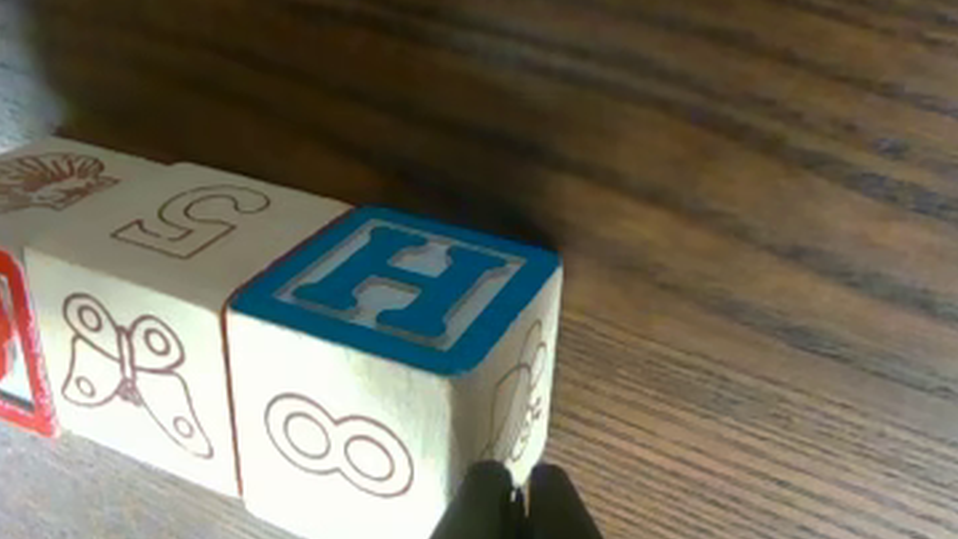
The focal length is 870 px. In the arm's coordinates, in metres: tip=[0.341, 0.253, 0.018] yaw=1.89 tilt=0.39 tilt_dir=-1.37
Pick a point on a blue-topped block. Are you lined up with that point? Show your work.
Blue-topped block: pixel (393, 332)
Going straight down, the gripper lands at: (585, 381)
Offset right in the picture ≈ -0.014 m
Offset up in the picture ≈ 0.018 m
Picture right, in the arm's axes = (cos(yaw), sin(yaw)) = (cos(1.89), sin(1.89)) = (-0.314, 0.949)
Picture up, in the arm's axes = (-sin(yaw), cos(yaw)) = (-0.949, -0.314)
Move = offset right × picture right + offset up × picture up = -0.014 × (-0.314, 0.949) + 0.018 × (-0.949, -0.314) = (-0.013, -0.019) m
Goal = tip + move = (0.341, 0.253) + (-0.013, -0.019) = (0.328, 0.234) m
Length of the move = √((-0.013)² + (-0.019)²) = 0.023 m
Lined up (within 0.02 m)? 0.023 ≥ 0.02, so no
